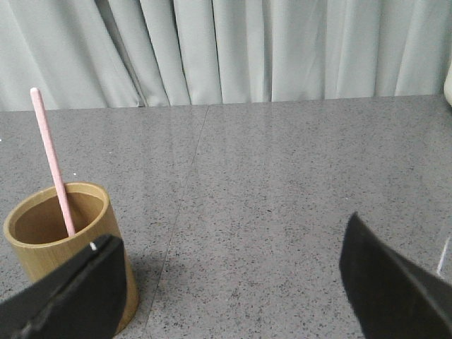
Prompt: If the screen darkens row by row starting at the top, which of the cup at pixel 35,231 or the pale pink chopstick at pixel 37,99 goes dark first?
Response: The pale pink chopstick

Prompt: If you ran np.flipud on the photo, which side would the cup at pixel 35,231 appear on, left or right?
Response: Left

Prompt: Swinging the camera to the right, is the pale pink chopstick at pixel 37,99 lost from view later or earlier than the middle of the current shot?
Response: Earlier

